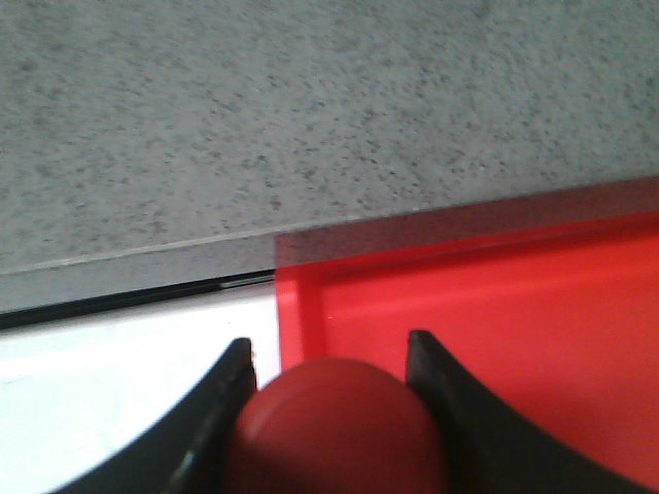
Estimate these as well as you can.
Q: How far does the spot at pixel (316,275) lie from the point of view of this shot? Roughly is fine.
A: 30 cm.
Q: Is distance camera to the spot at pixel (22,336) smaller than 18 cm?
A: No.
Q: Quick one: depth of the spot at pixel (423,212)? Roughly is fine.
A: 23 cm.
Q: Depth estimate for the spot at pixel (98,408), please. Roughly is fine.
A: 30 cm.
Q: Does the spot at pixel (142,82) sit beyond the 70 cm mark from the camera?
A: No.
